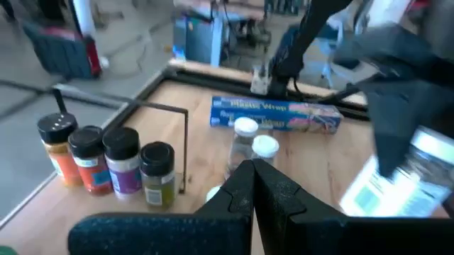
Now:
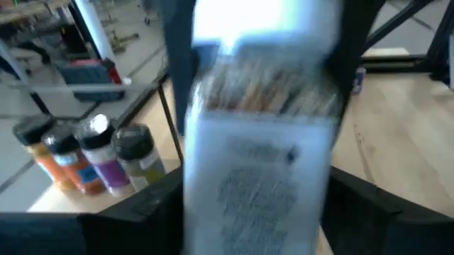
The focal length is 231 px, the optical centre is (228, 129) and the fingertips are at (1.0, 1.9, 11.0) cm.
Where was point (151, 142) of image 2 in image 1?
[173, 160]
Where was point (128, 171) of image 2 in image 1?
[146, 182]
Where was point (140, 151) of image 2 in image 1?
[164, 169]
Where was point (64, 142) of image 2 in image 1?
[90, 146]
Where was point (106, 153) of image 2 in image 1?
[128, 163]
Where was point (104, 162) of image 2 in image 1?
[124, 171]
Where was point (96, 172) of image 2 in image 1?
[110, 177]
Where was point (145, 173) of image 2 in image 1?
[162, 187]
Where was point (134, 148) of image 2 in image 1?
[161, 166]
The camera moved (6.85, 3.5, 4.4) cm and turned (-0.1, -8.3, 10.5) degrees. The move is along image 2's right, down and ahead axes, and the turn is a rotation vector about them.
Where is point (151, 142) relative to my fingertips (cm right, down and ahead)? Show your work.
Match in image 1: (173, 160)
Lens distortion: small
Corrected for the turn = (173, 160) rotated by (0.1, 8.3, -10.5) degrees = (214, 165)
Disparity in x = 214 - 151 = 63 px
Pixels from centre = 214 - 228 = -14 px
Depth = (focal length * move right - pixels from centre * move ahead) / disparity = (231 * 6.85 - (-14) * 4.4) / 63 = (1582.35 - (-61.6)) / 63 = 1643.95 / 63 = 26.1 cm
Right of the camera = (x - centre x) * depth / focal length = (151 - 228) * 26.1 / 231 = -8.7 cm
Down from the camera = (y - centre y) * depth / focal length = (142 - 129) * 26.1 / 231 = 1.5 cm
From the fingertips = (right, down, depth) - fingertips = (-8.7, 1.5, 26.1) - (1.0, 1.9, 11.0) = (-9.7, -0.4, 15.1) cm
Would the fingertips close on that exact spot? no
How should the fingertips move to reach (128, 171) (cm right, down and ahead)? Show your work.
Match in image 1: (146, 182)
Lens distortion: small
Corrected for the turn = (146, 182) rotated by (0.1, 8.3, -10.5) degrees = (192, 190)
Disparity in x = 192 - 128 = 64 px
Pixels from centre = 192 - 228 = -36 px
Depth = (focal length * move right - pixels from centre * move ahead) / disparity = (231 * 6.85 - (-36) * 4.4) / 64 = (1582.35 - (-158.4)) / 64 = 1740.75 / 64 = 27.2 cm
Right of the camera = (x - centre x) * depth / focal length = (128 - 228) * 27.2 / 231 = -11.8 cm
Down from the camera = (y - centre y) * depth / focal length = (171 - 129) * 27.2 / 231 = 4.9 cm
From the fingertips = (right, down, depth) - fingertips = (-11.8, 4.9, 27.2) - (1.0, 1.9, 11.0) = (-12.8, 3.0, 16.2) cm
Would the fingertips close on that exact spot? no
